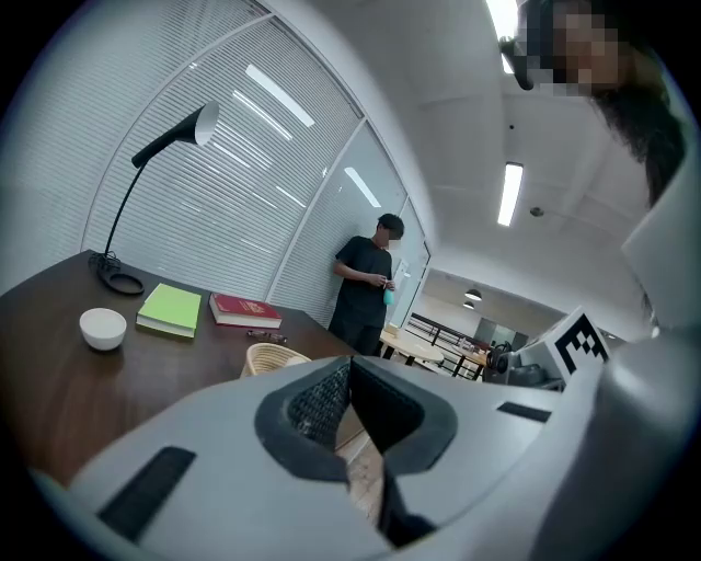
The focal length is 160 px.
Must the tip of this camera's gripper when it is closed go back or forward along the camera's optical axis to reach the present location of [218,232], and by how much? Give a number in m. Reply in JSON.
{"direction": "forward", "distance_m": 0.575}

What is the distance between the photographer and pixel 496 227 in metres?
2.630

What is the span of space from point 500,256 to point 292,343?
4.063m

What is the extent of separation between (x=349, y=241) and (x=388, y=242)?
1.012ft

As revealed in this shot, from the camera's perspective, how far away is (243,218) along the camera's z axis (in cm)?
75.8

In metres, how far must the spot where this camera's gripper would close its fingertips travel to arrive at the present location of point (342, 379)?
0.024

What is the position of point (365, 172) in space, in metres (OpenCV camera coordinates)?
(0.129, -0.911, 1.290)

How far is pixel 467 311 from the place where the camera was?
4.326m

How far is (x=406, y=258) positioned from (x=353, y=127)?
6.204 ft

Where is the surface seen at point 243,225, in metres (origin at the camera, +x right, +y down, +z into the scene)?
(-0.566, -0.278, 0.768)

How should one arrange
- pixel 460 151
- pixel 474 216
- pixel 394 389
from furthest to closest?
pixel 474 216 → pixel 460 151 → pixel 394 389

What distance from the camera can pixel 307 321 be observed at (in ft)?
3.042

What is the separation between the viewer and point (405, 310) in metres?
3.298

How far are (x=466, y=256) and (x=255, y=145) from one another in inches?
154.89

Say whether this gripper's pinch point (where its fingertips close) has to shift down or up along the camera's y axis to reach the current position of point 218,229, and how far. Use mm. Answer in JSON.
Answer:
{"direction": "up", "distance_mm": 293}

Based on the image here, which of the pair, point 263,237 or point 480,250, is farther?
point 480,250

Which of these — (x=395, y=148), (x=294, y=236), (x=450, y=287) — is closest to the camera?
(x=294, y=236)

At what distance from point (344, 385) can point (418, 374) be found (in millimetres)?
46

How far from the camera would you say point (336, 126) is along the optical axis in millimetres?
936

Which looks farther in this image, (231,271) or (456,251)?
(456,251)

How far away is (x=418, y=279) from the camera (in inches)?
130.92

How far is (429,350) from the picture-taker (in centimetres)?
152.2

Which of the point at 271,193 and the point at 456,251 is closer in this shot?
the point at 271,193

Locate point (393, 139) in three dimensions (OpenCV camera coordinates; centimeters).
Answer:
(46.1, -146.9, 142.9)

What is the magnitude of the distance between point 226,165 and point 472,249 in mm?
4147

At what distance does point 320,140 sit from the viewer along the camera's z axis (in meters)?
0.900

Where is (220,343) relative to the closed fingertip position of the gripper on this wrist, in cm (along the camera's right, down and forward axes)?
(-36.8, 13.0, 26.2)
